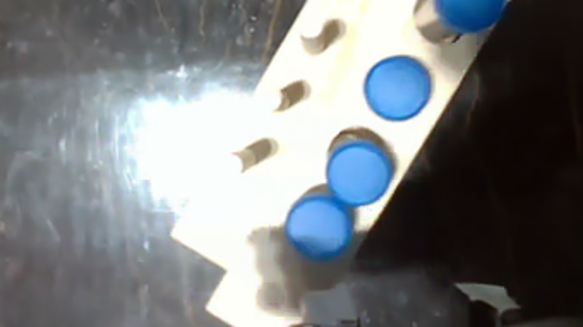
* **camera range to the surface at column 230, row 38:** 34.9 cm
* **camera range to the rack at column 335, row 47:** 33.3 cm
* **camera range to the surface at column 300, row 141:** 33.9 cm
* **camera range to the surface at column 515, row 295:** 35.4 cm
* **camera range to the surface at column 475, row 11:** 23.5 cm
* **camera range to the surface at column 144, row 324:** 35.7 cm
